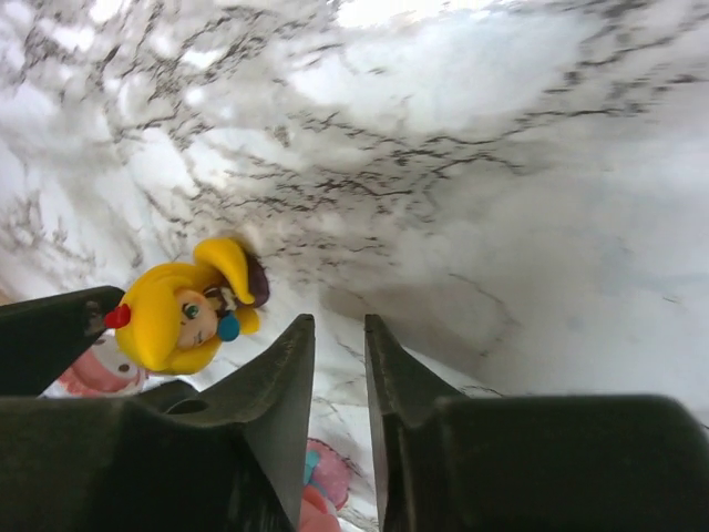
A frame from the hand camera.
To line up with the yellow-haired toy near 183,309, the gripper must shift left.
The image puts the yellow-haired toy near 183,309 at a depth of 14.9 cm.
